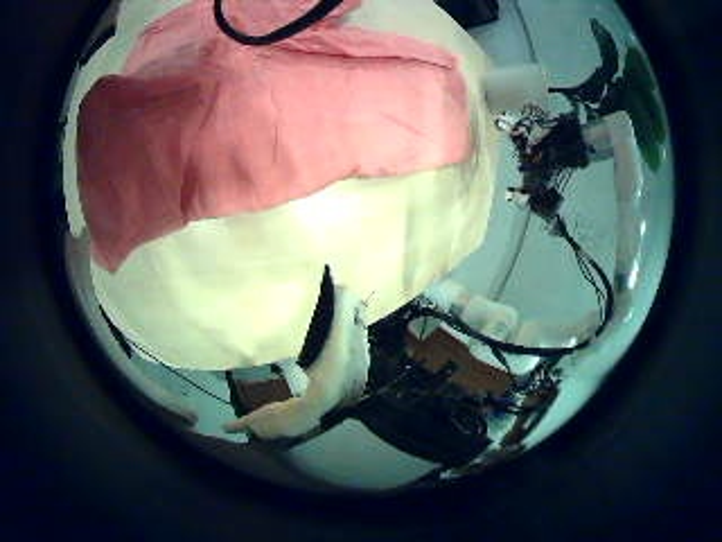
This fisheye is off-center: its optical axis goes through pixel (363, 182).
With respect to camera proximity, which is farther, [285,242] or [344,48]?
[285,242]

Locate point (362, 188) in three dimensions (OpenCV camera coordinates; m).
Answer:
(-0.002, 0.008, 0.242)

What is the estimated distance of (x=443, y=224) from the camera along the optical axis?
39.4cm

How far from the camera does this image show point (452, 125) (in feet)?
1.11

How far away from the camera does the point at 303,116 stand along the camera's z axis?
15.8 centimetres

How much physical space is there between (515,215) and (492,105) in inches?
32.00

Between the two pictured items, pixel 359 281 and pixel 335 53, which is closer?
pixel 335 53

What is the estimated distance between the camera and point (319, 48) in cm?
14.8

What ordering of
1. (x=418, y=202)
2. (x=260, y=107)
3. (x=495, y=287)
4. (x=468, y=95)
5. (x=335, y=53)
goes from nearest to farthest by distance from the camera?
(x=260, y=107), (x=335, y=53), (x=418, y=202), (x=468, y=95), (x=495, y=287)

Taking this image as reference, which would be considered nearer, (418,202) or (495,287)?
(418,202)

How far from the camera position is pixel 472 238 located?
55.0 centimetres

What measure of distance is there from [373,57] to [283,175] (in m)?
0.18

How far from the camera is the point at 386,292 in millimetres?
326

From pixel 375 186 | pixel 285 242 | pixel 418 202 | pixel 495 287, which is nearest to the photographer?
pixel 285 242

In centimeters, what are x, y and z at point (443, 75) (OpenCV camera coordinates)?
(16.1, -21.7, 28.9)

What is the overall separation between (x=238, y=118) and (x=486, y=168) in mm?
651

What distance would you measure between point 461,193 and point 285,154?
433mm

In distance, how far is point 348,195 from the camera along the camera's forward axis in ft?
0.76

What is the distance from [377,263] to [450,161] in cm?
26.0

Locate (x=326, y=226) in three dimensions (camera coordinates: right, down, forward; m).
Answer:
(-0.050, 0.059, 0.221)

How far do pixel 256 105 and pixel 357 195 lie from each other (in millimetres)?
167

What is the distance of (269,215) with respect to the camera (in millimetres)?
178

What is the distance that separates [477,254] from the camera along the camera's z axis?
107.7 centimetres
